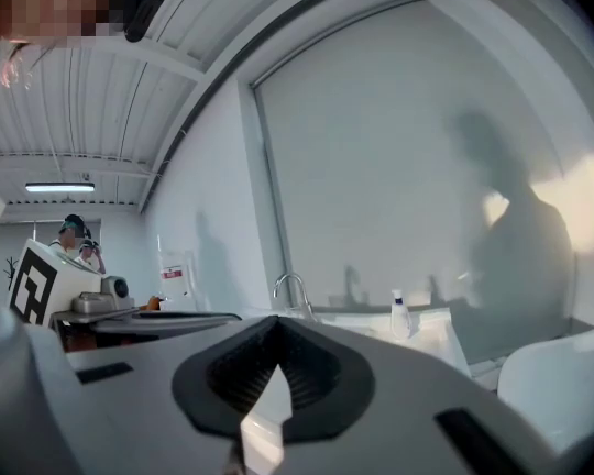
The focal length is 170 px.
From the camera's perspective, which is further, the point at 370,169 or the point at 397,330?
the point at 370,169

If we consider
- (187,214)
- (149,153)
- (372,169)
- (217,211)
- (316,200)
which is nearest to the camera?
(372,169)

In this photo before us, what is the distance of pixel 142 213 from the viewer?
3.182 meters

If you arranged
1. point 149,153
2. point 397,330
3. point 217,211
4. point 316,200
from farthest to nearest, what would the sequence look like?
point 149,153, point 217,211, point 316,200, point 397,330

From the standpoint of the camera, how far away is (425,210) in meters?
0.562

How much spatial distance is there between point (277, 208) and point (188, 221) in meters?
1.012

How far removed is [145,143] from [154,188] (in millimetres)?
1281

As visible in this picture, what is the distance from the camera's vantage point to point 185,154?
1487 mm

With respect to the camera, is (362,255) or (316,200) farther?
(316,200)

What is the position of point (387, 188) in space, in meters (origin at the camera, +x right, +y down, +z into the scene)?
(0.381, -0.203, 0.638)

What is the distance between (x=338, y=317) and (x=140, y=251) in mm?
4621

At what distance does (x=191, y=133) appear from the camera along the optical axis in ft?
4.585

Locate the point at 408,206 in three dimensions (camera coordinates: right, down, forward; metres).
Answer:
(0.447, -0.124, 0.595)

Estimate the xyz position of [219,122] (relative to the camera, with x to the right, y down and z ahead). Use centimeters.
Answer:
(-59.8, -91.2, 106.9)

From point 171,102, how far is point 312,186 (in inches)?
69.45

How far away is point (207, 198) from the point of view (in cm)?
115.5

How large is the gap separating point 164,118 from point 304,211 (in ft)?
6.408

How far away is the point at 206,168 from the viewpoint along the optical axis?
1.169 m

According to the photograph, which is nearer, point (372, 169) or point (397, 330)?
point (397, 330)

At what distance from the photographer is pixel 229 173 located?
97.6 cm

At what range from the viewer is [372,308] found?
0.672 meters

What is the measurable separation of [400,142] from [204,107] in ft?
5.790

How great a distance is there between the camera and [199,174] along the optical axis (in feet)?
4.080
